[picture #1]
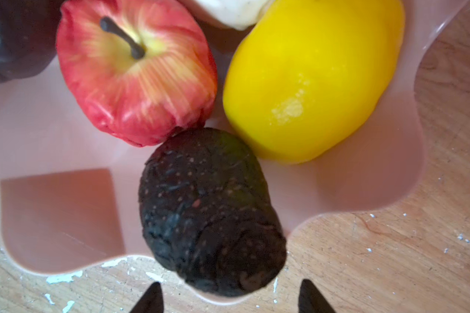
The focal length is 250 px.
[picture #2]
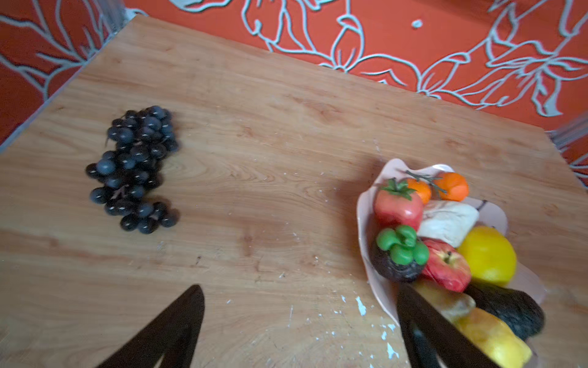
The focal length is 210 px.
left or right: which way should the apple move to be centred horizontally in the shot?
left

